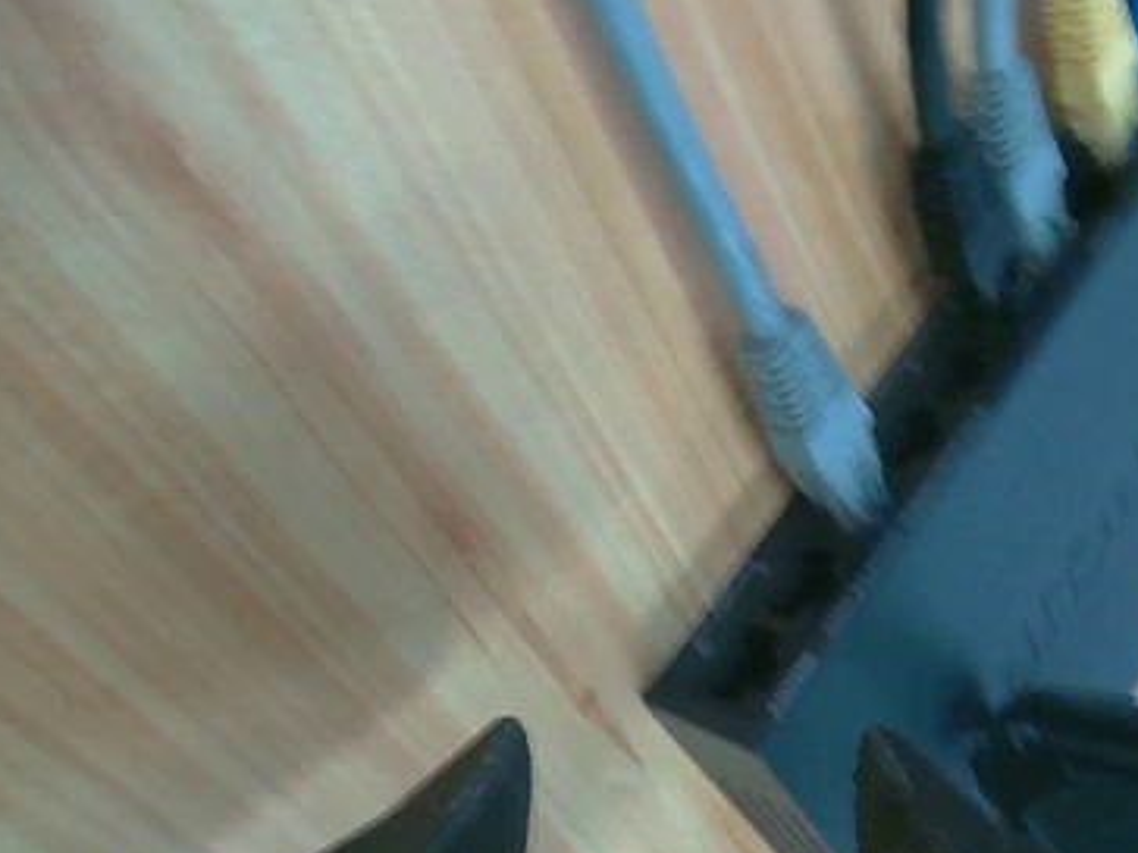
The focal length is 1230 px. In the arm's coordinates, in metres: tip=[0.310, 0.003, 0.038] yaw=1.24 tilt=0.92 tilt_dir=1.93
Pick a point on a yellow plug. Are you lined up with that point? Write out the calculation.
Yellow plug: at (1092, 42)
Going straight down, the gripper lands at: (522, 693)
Offset right in the picture ≈ 0.106 m
Offset up in the picture ≈ 0.091 m
Picture right, in the arm's axes = (cos(yaw), sin(yaw)) = (cos(1.24), sin(1.24)) = (0.325, 0.946)
Picture up, in the arm's axes = (-sin(yaw), cos(yaw)) = (-0.946, 0.325)
Move = offset right × picture right + offset up × picture up = 0.106 × (0.325, 0.946) + 0.091 × (-0.946, 0.325) = (-0.052, 0.130) m
Goal = tip + move = (0.310, 0.003) + (-0.052, 0.130) = (0.258, 0.133) m
Distance to move = √((-0.052)² + 0.130²) = 0.140 m
Lined up (within 0.02 m)? 0.140 ≥ 0.02, so no
